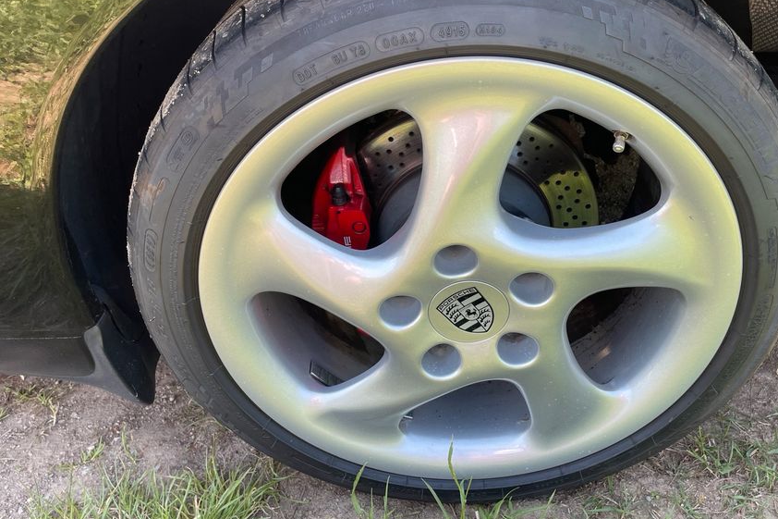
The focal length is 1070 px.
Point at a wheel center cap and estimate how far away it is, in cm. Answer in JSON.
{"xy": [468, 312], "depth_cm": 96.4}
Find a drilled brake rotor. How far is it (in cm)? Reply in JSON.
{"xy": [524, 162], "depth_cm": 104.7}
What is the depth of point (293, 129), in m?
0.87
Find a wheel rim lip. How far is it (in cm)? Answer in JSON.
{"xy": [401, 453], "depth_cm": 105.2}
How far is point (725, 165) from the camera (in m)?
0.89
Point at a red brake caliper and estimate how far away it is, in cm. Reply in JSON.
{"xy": [342, 203], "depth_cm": 103.3}
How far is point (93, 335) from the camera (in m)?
1.01
